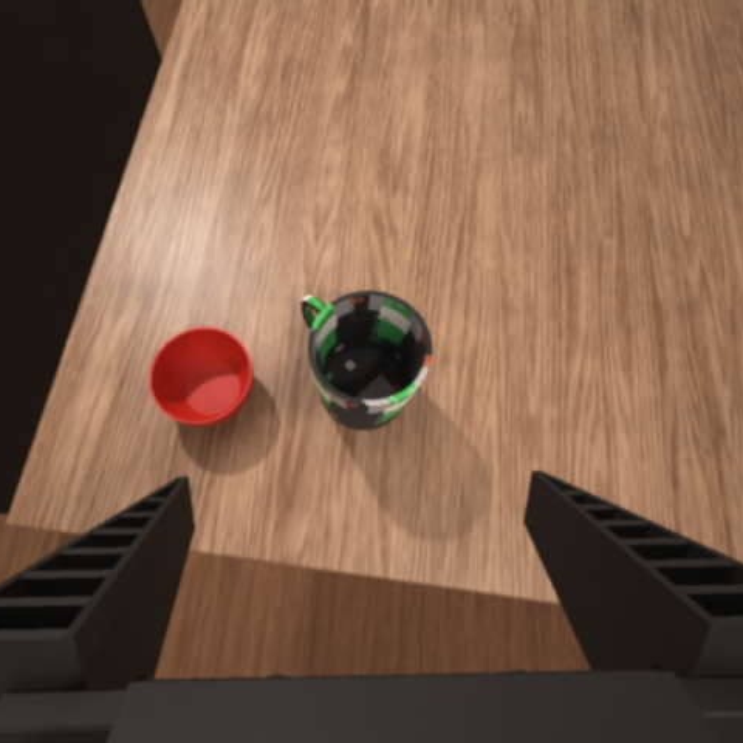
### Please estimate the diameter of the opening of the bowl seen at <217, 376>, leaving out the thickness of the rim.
~3.6 in

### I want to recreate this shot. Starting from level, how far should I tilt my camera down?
~70 degrees

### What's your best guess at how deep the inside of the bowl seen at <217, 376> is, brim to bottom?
~1.7 in

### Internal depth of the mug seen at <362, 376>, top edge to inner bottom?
~4.0 in

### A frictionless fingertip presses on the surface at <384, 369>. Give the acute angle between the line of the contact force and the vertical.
~1 degree

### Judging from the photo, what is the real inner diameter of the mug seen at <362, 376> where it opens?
~3.5 in

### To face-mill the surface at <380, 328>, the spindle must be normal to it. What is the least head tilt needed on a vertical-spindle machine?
~87 degrees

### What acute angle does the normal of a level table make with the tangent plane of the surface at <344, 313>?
~2 degrees

